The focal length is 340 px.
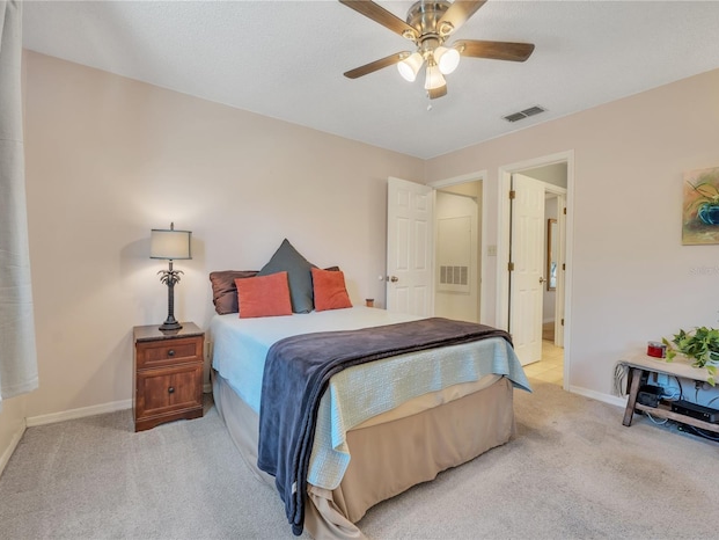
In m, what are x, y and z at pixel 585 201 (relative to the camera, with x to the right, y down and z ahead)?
(2.06, -0.63, 3.09)

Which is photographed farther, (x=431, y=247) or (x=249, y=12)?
(x=431, y=247)

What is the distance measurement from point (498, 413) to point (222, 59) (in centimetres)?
304

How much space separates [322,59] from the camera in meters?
2.40

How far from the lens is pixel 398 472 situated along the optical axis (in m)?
1.68

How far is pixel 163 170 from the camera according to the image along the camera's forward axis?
9.35ft

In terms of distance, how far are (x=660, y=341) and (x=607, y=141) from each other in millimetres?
1712

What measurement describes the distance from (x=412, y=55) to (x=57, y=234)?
106 inches

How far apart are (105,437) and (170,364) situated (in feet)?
1.87

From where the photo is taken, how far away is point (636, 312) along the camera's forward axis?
280cm

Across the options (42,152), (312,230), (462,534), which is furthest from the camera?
(312,230)

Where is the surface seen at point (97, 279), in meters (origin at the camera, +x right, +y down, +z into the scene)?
(-1.98, 0.07, 2.61)

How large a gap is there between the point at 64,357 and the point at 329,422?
230 cm

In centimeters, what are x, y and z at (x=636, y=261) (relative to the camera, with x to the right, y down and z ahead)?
(229, -7, 280)

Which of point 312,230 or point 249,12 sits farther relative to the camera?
point 312,230

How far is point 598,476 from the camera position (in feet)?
6.10

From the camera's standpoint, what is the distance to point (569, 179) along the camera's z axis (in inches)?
126

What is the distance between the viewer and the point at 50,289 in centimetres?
245

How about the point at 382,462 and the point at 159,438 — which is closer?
the point at 382,462

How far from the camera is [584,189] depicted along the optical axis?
10.2 feet

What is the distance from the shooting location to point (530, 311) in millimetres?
4078

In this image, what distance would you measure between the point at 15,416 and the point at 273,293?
1.75m

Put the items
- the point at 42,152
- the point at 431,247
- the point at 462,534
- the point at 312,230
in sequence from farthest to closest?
the point at 431,247 → the point at 312,230 → the point at 42,152 → the point at 462,534
